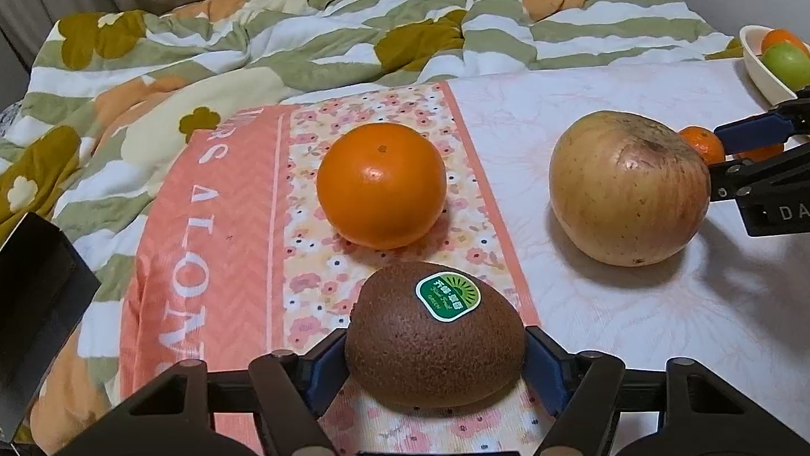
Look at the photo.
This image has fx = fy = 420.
Question: Suppose a tracker confused the two and placed the apple near column 631, row 186 at the orange near column 381, row 185's location. In the image, is its error toward the right or left?
Answer: left

Question: Knock the apple near column 631, row 186 into the orange near column 381, row 185: which way does the orange near column 381, row 185 go on camera, right or left?
Answer: left

Question: Were the photo printed and hung upside down on a wall, which of the apple near column 631, row 186 or the kiwi near column 435, row 345 would be seen nearer the floor?
Answer: the apple

